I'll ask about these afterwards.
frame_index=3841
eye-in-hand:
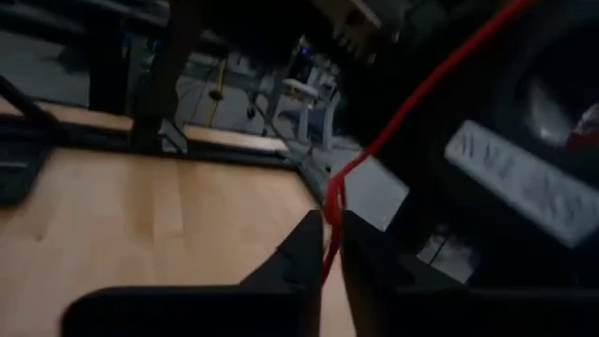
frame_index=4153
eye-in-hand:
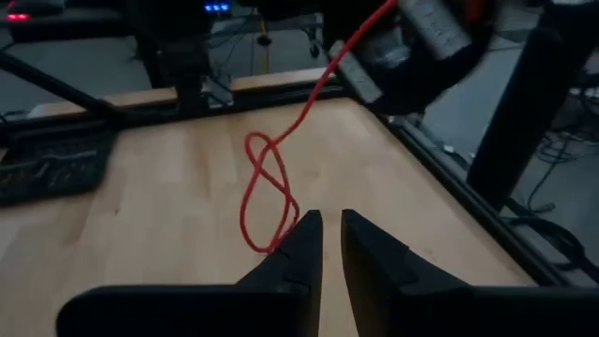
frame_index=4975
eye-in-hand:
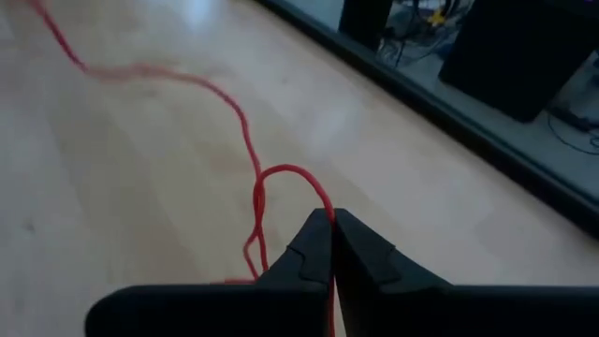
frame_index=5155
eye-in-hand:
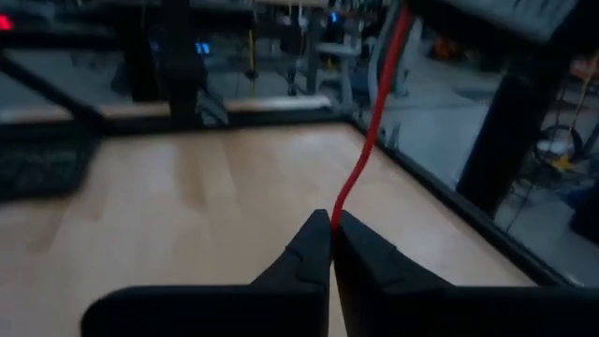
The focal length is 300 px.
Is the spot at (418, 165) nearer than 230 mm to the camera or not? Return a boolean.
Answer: false
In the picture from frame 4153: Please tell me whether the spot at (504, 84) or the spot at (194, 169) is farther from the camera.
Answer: the spot at (504, 84)
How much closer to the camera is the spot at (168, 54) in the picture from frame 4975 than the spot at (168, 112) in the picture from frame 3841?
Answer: 270 mm
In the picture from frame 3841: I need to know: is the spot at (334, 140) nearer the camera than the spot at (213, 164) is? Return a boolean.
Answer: false
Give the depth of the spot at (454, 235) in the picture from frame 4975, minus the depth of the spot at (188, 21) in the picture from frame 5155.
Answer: -288 mm
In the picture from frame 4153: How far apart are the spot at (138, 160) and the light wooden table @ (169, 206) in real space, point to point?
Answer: about 144 mm
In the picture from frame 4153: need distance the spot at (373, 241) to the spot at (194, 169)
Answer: about 469 mm
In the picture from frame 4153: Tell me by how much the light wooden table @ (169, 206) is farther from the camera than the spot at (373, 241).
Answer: about 360 mm
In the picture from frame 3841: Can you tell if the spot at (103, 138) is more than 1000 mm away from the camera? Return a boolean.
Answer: false
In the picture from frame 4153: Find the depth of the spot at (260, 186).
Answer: about 470 mm
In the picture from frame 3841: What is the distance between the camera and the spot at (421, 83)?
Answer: about 99 mm
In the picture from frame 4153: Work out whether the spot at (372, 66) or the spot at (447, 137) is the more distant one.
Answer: the spot at (447, 137)
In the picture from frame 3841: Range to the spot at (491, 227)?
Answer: about 82 mm
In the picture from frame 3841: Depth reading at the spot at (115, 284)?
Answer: about 371 mm
